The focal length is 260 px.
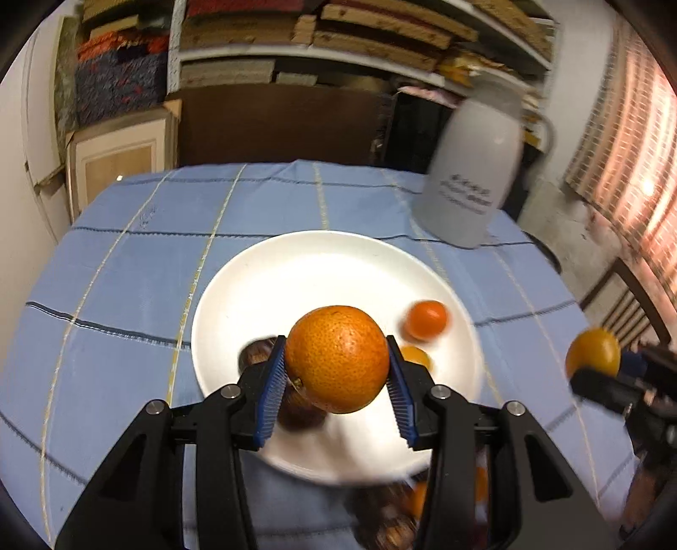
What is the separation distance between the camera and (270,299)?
10.01 inches

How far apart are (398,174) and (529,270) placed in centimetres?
35.8

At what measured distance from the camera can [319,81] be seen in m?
0.868

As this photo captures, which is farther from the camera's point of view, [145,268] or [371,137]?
[371,137]

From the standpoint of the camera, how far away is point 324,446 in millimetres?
162

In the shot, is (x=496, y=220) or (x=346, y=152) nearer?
(x=496, y=220)

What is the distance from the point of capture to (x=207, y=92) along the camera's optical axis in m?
0.731

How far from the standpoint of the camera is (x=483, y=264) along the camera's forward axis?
1.251ft

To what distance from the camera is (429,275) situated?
0.283 meters

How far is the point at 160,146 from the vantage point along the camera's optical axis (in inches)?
30.16

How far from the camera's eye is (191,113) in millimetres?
759

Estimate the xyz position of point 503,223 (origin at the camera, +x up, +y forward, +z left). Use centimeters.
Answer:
(12.6, 49.2, -38.1)

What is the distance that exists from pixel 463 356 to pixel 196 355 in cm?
23.3

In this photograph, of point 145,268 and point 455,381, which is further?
point 145,268

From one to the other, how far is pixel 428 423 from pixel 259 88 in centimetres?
110.1

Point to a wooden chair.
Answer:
[626,296]

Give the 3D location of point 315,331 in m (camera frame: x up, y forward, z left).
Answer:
(-0.020, 0.096, 0.007)

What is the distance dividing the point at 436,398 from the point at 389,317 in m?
0.195

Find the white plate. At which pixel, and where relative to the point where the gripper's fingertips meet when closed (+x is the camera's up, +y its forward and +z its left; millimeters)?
[296, 275], offset (38, 149, 41)
